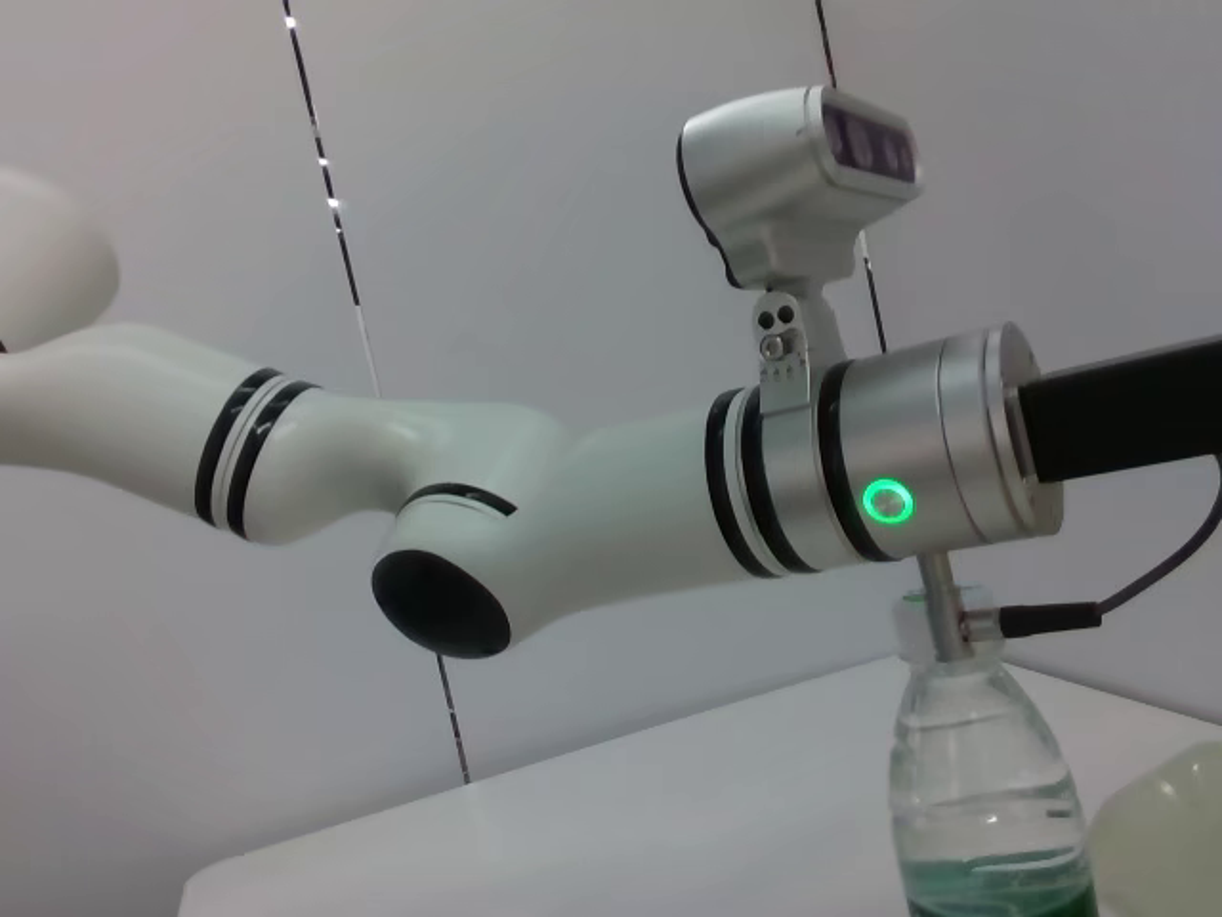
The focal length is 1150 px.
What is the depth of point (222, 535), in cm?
82.3
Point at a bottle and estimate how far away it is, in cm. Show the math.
Location: (986, 810)
Edges: (890, 778), (1072, 778)
Size in the image = 1072 - 890 = 182 px
Physical size ≈ 5.6 cm
Distance from the camera = focal length · physical size / size in the image = 1150 · 5.6 / 182 = 35.4 cm
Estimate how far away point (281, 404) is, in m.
0.397
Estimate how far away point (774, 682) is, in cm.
93.0
